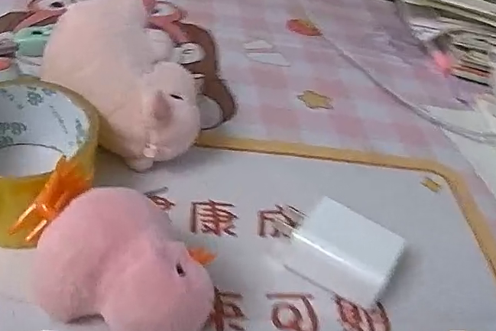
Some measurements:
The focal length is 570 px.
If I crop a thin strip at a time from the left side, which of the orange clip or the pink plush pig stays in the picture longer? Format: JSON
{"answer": "the pink plush pig"}
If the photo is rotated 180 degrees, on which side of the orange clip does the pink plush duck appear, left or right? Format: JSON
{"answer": "left"}
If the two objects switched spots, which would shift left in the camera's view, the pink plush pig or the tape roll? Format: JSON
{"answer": "the pink plush pig"}
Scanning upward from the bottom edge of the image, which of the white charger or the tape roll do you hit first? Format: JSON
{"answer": "the white charger"}
